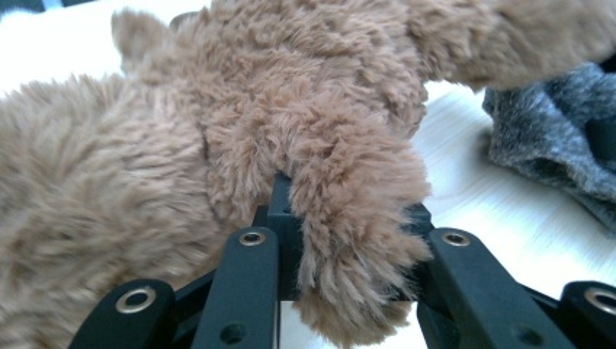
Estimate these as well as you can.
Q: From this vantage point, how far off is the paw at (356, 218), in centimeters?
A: 7.7 cm
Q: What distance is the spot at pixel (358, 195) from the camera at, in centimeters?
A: 8.1 cm
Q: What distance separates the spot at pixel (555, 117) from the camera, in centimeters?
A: 18.1 cm
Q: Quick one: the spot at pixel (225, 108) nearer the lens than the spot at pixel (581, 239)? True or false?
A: true
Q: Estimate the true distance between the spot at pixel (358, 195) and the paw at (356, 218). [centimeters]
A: 0.7 cm
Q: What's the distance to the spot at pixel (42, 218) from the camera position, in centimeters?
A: 8.6 cm
